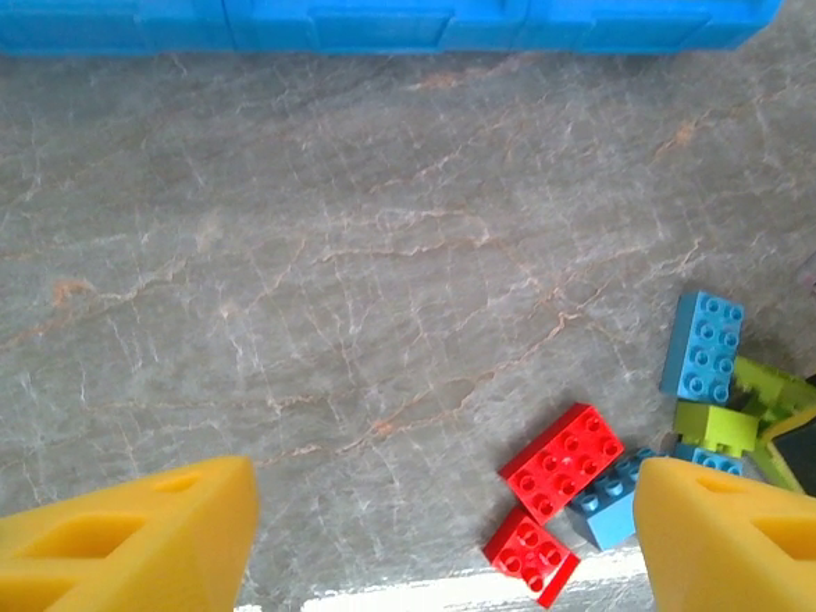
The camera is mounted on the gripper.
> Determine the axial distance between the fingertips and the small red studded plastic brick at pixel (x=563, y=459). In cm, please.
16 cm from the fingertips.
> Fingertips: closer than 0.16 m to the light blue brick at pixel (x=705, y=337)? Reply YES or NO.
NO
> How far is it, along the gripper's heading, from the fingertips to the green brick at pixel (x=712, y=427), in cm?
Around 17 cm forward.
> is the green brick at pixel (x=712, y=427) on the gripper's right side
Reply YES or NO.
YES
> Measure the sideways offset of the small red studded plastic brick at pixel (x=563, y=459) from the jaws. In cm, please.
I'd say 6 cm to the right.
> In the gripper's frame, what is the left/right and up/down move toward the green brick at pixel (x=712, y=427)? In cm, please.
To center the green brick at pixel (x=712, y=427) on the tool axis, the gripper moves 15 cm to the right and 13 cm down.
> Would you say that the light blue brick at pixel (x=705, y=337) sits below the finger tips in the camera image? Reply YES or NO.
NO.
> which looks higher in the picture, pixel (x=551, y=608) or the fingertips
The fingertips are higher in the picture.
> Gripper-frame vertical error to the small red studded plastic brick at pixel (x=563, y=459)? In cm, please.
Move 15 cm down.
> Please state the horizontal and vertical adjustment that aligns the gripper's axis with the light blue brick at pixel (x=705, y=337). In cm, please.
It's 15 cm to the right and 10 cm down.
